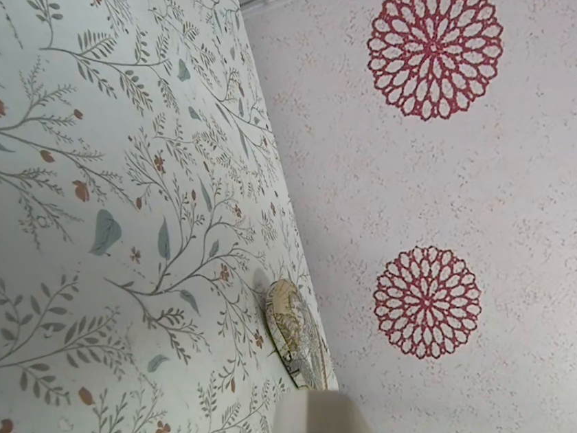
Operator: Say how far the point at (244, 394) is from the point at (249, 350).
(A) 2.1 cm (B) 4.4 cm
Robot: (B) 4.4 cm
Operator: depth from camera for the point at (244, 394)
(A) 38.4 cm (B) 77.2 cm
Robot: (A) 38.4 cm
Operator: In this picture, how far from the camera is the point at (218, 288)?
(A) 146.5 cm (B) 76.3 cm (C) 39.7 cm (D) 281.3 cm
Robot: (C) 39.7 cm
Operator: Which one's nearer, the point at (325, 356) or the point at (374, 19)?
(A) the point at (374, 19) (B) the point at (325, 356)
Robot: (B) the point at (325, 356)
